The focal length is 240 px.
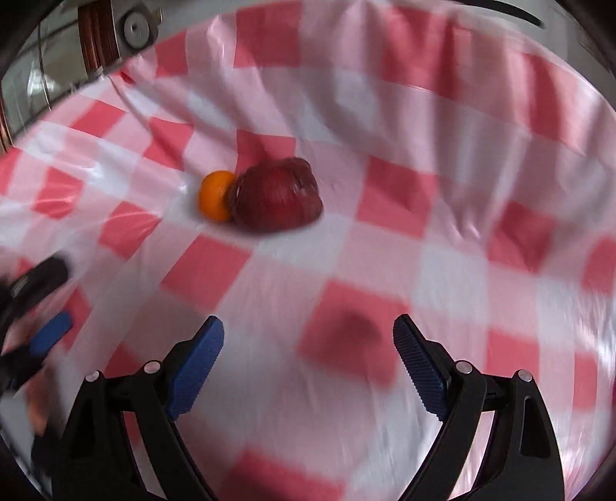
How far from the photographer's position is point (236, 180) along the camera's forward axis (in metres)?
0.156

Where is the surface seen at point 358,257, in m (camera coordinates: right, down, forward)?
(0.034, 0.001, 0.161)

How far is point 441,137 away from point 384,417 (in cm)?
16.6

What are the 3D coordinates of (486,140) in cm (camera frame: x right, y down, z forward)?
(10.9, -7.1, 10.3)

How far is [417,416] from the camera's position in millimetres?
93

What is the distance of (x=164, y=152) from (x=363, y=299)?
0.738 ft

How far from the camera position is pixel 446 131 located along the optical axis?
0.116 meters

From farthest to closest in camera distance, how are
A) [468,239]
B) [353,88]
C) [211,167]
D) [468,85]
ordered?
[211,167], [468,239], [353,88], [468,85]

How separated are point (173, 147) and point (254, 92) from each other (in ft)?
0.335

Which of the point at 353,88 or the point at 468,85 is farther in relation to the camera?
the point at 353,88

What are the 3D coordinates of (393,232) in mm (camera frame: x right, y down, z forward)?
(64, -18, 173)

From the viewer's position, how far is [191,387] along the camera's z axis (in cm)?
7.2

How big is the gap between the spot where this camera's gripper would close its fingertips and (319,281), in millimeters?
29

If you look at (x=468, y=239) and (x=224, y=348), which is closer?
(x=224, y=348)

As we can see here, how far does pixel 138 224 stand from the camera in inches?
7.28

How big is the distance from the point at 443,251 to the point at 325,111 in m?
0.133

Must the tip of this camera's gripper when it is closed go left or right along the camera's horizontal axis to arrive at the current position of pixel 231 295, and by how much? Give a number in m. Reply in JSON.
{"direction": "left", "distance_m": 0.052}

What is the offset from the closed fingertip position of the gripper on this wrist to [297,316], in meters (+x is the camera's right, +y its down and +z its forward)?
(-0.008, -0.001, 0.006)

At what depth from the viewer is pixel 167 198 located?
0.197 m

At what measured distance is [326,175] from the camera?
17.5cm

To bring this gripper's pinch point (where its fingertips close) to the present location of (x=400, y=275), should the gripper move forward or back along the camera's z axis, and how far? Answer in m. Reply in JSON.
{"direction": "forward", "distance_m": 0.021}

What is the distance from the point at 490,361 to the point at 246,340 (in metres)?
0.151

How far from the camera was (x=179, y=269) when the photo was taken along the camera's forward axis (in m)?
0.160

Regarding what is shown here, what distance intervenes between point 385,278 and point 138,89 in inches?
12.21

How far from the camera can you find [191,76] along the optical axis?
14.3 cm

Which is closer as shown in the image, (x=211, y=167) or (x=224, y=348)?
(x=224, y=348)

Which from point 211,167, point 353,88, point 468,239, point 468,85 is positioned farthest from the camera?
point 211,167
